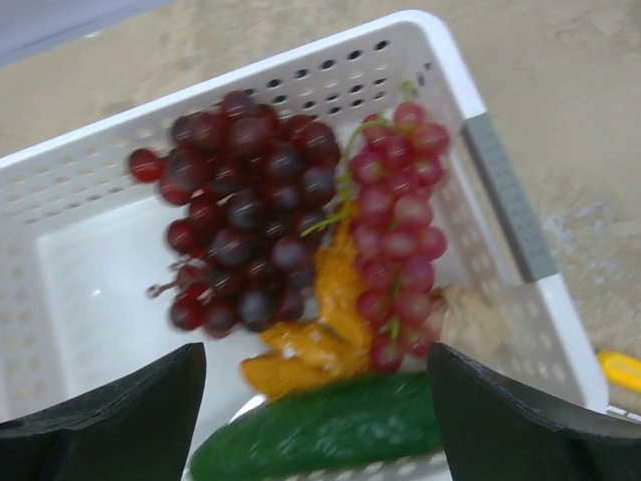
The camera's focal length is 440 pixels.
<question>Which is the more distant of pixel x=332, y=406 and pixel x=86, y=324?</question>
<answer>The farther one is pixel x=86, y=324.</answer>
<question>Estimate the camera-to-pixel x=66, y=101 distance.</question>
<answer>Maybe 32.1cm.</answer>
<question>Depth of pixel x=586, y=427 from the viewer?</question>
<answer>Its depth is about 7.1cm.</answer>
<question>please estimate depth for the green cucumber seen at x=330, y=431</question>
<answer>It's roughly 19.7cm from the lens.</answer>
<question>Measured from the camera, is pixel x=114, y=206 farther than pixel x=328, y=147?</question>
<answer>Yes.</answer>
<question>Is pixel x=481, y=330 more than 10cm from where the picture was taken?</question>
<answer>Yes.</answer>
